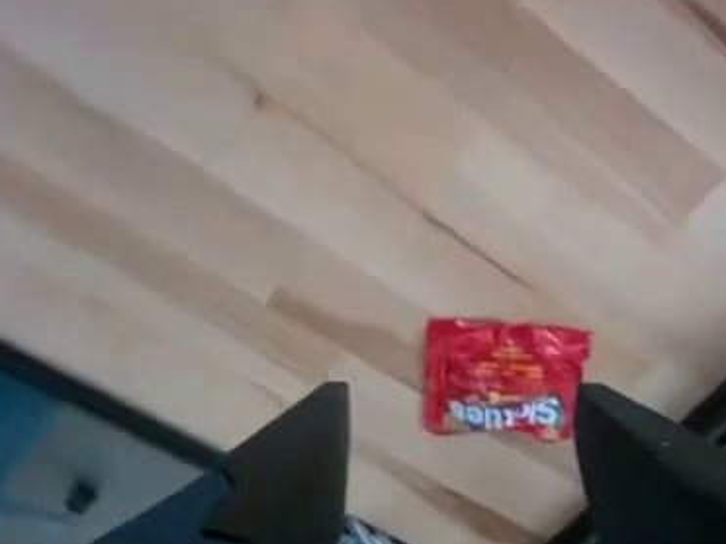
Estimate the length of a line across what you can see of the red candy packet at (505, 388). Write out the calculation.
Physical span ≈ 5.6 cm
Edges: (503, 429), (509, 323)
Apparent span = √((509 − 503)² + (429 − 323)²) = 106 px
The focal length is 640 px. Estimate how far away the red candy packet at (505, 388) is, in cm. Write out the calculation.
Depth = focal length × physical span ÷ apparent span = 640 × 5.6 ÷ 106 = 33.8 cm
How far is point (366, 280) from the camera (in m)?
0.310
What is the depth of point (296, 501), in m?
0.069
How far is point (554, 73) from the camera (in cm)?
26.3
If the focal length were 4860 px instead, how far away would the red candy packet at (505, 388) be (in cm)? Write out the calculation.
Depth = focal length × physical span ÷ apparent span = 4860 × 5.6 ÷ 106 = 256.8 cm
